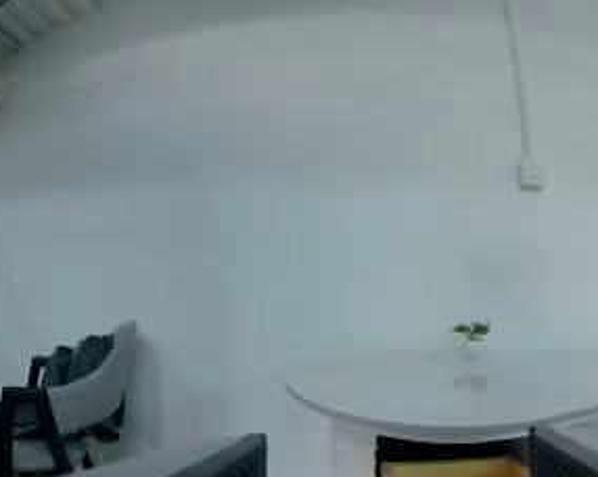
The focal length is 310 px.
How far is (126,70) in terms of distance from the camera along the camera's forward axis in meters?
1.446

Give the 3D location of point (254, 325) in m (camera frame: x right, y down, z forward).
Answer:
(-0.144, 0.264, 0.969)

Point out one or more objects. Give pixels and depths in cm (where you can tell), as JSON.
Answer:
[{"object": "white tabletop", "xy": [555, 392]}, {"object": "chair", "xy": [53, 409]}, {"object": "small plant", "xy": [469, 331], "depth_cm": 69.1}]

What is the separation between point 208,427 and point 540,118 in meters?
1.545

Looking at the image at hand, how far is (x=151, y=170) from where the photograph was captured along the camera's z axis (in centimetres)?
122.7

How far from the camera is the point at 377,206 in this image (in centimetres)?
94.5

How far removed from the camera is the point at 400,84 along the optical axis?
1.027 meters

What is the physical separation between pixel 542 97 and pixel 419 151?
53.7 centimetres

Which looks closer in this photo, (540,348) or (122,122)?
(540,348)

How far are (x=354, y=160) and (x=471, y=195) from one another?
1.284 ft

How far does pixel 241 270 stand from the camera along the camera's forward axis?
1.021 m

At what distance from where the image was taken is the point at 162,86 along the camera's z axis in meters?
1.332

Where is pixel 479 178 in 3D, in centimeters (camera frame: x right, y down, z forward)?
(55.4, -20.2, 87.3)

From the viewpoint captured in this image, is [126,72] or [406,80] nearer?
[406,80]

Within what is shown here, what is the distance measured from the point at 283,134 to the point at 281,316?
0.609 m

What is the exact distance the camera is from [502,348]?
0.739 m

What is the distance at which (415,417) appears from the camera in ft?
0.922

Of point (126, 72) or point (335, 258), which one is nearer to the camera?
point (335, 258)
